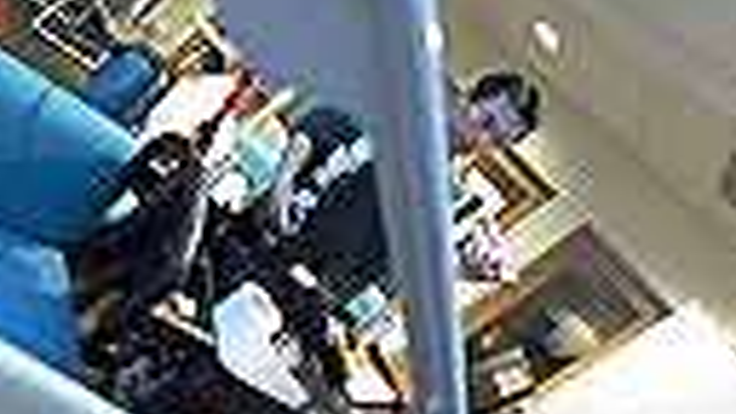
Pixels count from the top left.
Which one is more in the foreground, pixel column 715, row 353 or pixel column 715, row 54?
pixel column 715, row 353
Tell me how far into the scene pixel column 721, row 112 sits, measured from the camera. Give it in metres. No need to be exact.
2.5
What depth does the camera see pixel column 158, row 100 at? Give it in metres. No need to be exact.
1.9
